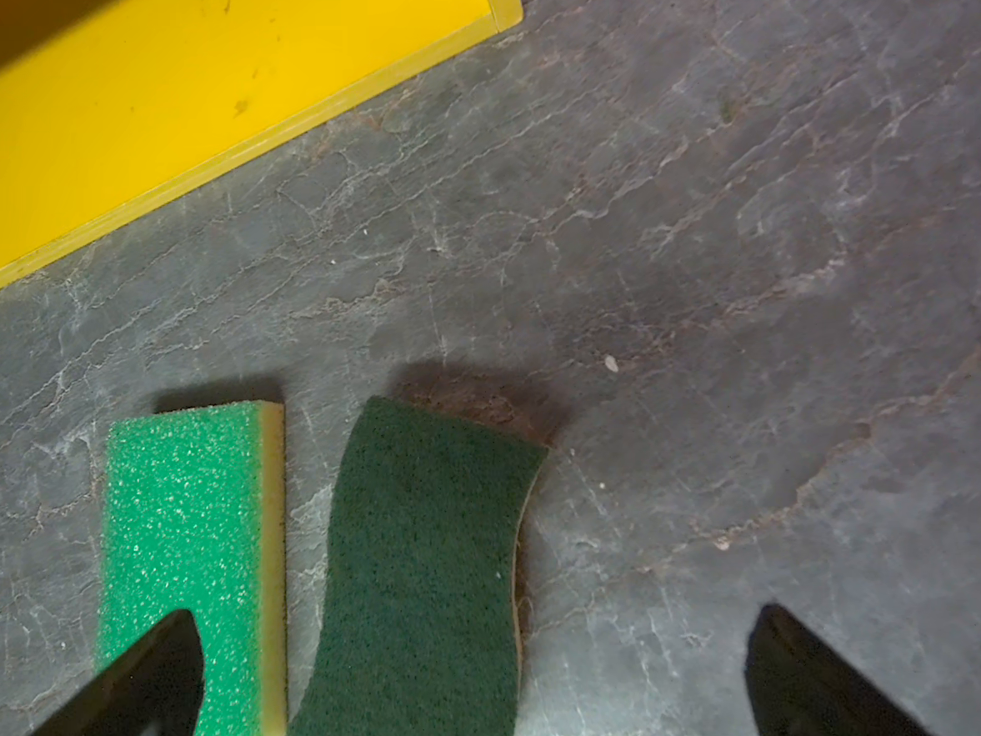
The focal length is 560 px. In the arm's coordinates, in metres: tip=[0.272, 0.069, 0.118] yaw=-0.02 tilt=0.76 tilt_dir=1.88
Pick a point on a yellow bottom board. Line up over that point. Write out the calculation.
Yellow bottom board: at (272, 28)
Spot straight below the gripper: (550, 557)
Error right in the picture ≈ -0.115 m
Error up in the picture ≈ 0.213 m
Picture right, in the arm's axes = (cos(yaw), sin(yaw)) = (cos(-0.02), sin(-0.02)) = (1.000, -0.020)
Picture up, in the arm's axes = (-sin(yaw), cos(yaw)) = (0.020, 1.000)
Move = error right × picture right + error up × picture up = -0.115 × (1.000, -0.020) + 0.213 × (0.020, 1.000) = (-0.111, 0.215) m
Target = tip + move = (0.272, 0.069) + (-0.111, 0.215) = (0.161, 0.284) m
Length of the move = √((-0.111)² + 0.215²) = 0.242 m
Lined up to begin with (within 0.02 m)? 0.242 ≥ 0.02, so no
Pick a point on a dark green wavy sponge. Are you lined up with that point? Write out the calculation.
Dark green wavy sponge: at (406, 716)
Spot straight below the gripper: (550, 557)
Error right in the picture ≈ -0.042 m
Error up in the picture ≈ -0.041 m
Picture right, in the arm's axes = (cos(yaw), sin(yaw)) = (cos(-0.02), sin(-0.02)) = (1.000, -0.020)
Picture up, in the arm's axes = (-sin(yaw), cos(yaw)) = (0.020, 1.000)
Move = error right × picture right + error up × picture up = -0.042 × (1.000, -0.020) + (-0.041) × (0.020, 1.000) = (-0.043, -0.040) m
Target = tip + move = (0.272, 0.069) + (-0.043, -0.040) = (0.229, 0.029) m
Length of the move = √((-0.043)² + (-0.040)²) = 0.059 m
Lined up (within 0.02 m)? 0.059 ≥ 0.02, so no
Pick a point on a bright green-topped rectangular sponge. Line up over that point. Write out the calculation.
Bright green-topped rectangular sponge: at (195, 553)
Spot straight below the gripper: (550, 557)
Error right in the picture ≈ -0.127 m
Error up in the picture ≈ 0.000 m
Picture right, in the arm's axes = (cos(yaw), sin(yaw)) = (cos(-0.02), sin(-0.02)) = (1.000, -0.020)
Picture up, in the arm's axes = (-sin(yaw), cos(yaw)) = (0.020, 1.000)
Move = error right × picture right + error up × picture up = -0.127 × (1.000, -0.020) + 0.000 × (0.020, 1.000) = (-0.127, 0.003) m
Target = tip + move = (0.272, 0.069) + (-0.127, 0.003) = (0.145, 0.072) m
Length of the move = √((-0.127)² + 0.003²) = 0.127 m
Lined up to begin with (within 0.02 m)? 0.127 ≥ 0.02, so no
